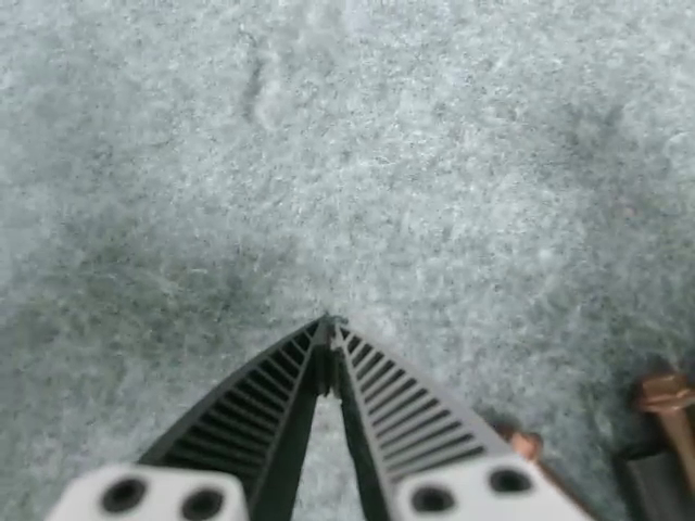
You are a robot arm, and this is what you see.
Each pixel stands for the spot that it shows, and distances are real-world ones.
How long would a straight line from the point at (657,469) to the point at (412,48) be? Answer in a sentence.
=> I get 18.3cm.
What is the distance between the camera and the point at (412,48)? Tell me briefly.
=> Looks like 21.4cm.
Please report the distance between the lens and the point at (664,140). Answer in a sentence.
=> Its depth is about 19.9cm.
